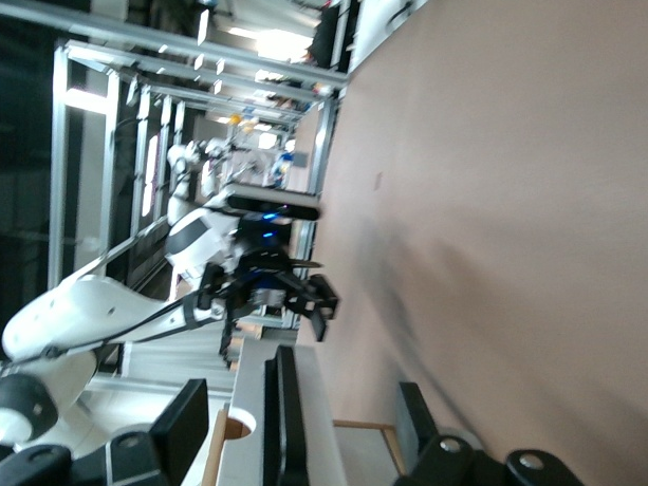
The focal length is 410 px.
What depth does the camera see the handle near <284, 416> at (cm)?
17.0

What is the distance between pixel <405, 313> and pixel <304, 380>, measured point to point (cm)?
29.0

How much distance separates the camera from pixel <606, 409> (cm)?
19.6

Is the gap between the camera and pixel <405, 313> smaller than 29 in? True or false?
True.

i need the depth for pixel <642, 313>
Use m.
0.186

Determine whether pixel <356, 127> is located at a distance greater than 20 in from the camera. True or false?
True.

